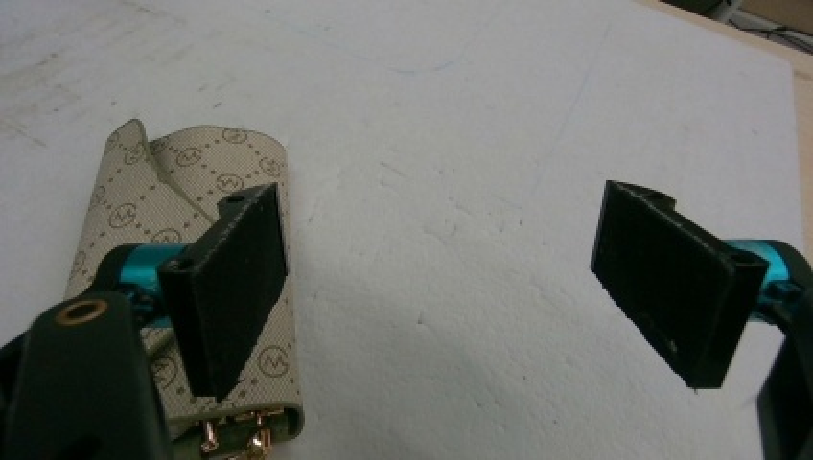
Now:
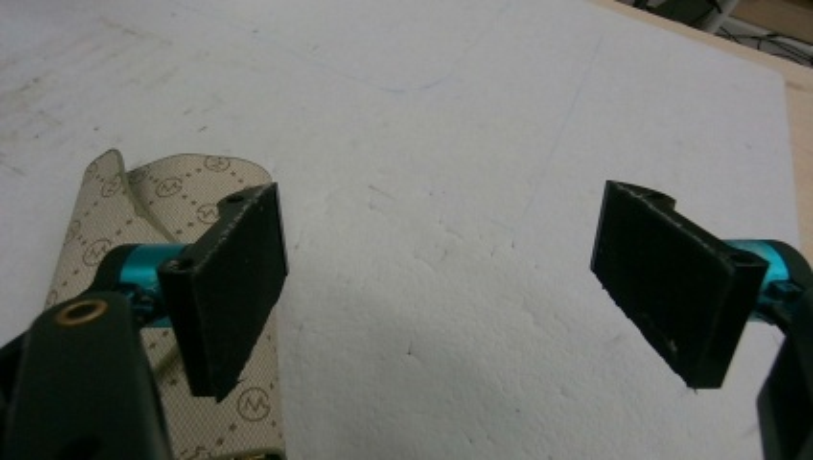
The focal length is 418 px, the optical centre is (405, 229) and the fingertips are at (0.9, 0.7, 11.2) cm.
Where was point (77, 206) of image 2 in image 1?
[101, 173]
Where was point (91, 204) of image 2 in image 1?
[114, 171]
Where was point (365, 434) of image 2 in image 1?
[377, 395]
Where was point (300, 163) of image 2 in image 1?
[313, 140]
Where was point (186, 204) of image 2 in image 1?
[206, 173]
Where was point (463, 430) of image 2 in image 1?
[471, 394]
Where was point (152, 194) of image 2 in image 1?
[173, 163]
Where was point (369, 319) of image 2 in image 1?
[380, 289]
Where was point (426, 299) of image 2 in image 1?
[436, 272]
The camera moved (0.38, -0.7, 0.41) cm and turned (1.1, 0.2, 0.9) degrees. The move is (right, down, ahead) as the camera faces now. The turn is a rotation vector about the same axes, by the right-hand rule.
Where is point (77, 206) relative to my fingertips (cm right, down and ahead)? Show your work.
In image 1: (101, 173)
Lens distortion: small
Corrected for the turn = (101, 173) rotated by (-1.1, -0.2, -0.9) degrees = (99, 186)
Shift in x = 99 - 77 = 22 px
Pixels from centre = 99 - 405 = -306 px
Depth = (focal length · move right - pixels from centre · move ahead) / shift = (418 · 0.38 - (-306) · 0.41) / 22 = (158.84 - (-125.46)) / 22 = 284.3 / 22 = 12.9 cm
Right of the camera = (x - centre x) · depth / focal length = (77 - 405) · 12.9 / 418 = -10.1 cm
Down from the camera = (y - centre y) · depth / focal length = (206 - 229) · 12.9 / 418 = -0.7 cm
Offset = (right, down, depth) - fingertips = (-10.1, -0.7, 12.9) - (0.9, 0.7, 11.2) = (-11.0, -1.4, 1.7) cm
Is that point where the fingertips would close? no
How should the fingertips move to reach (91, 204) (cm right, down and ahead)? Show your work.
In image 1: (114, 171)
Lens distortion: small
Corrected for the turn = (114, 171) rotated by (-1.1, -0.2, -0.9) degrees = (112, 184)
Shift in x = 112 - 91 = 21 px
Pixels from centre = 112 - 405 = -293 px
Depth = (focal length · move right - pixels from centre · move ahead) / shift = (418 · 0.38 - (-293) · 0.41) / 21 = (158.84 - (-120.13)) / 21 = 278.97 / 21 = 13.3 cm
Right of the camera = (x - centre x) · depth / focal length = (91 - 405) · 13.3 / 418 = -10.0 cm
Down from the camera = (y - centre y) · depth / focal length = (204 - 229) · 13.3 / 418 = -0.8 cm
Offset = (right, down, depth) - fingertips = (-10.0, -0.8, 13.3) - (0.9, 0.7, 11.2) = (-10.9, -1.5, 2.1) cm
Is that point where the fingertips would close? no
